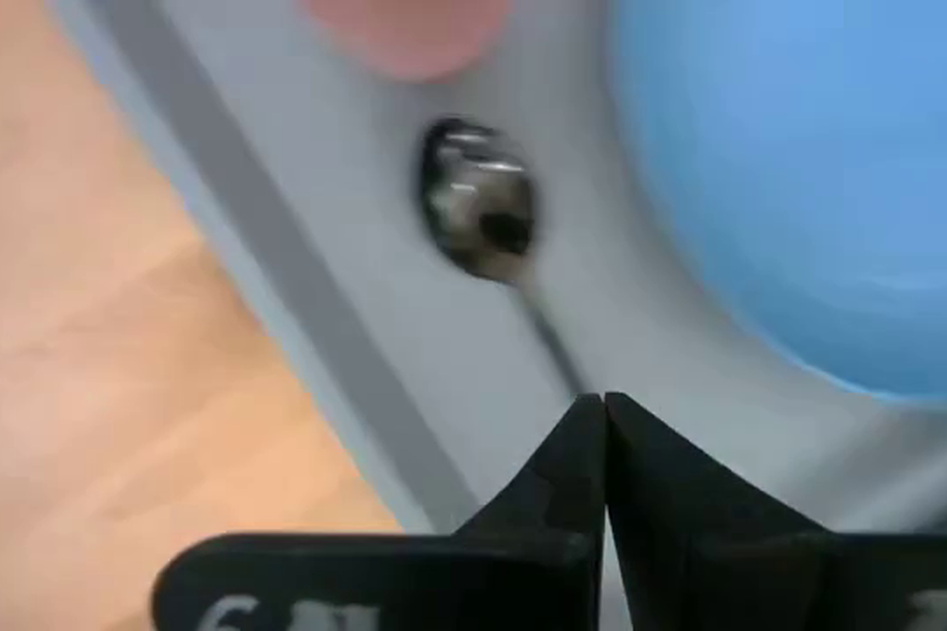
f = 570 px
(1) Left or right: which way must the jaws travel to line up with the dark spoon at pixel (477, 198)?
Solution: left
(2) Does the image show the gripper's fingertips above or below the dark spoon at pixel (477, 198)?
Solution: below
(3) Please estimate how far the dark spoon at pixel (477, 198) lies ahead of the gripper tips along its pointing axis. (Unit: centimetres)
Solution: 9.3
